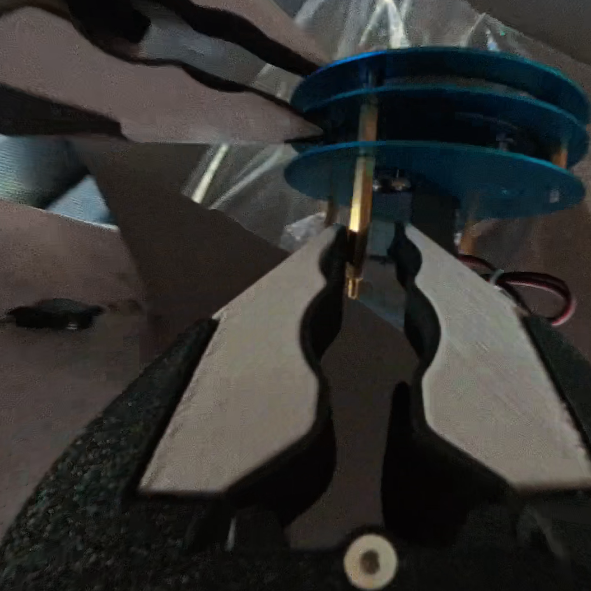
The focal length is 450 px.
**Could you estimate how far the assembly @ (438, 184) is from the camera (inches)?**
5.6in.

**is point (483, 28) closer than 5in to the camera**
No.

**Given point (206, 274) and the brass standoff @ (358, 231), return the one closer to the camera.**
The brass standoff @ (358, 231).

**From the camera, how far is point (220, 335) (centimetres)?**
9.5cm.

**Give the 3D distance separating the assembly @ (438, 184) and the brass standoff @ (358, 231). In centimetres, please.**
3.4cm.

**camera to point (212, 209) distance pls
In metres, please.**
0.281m.

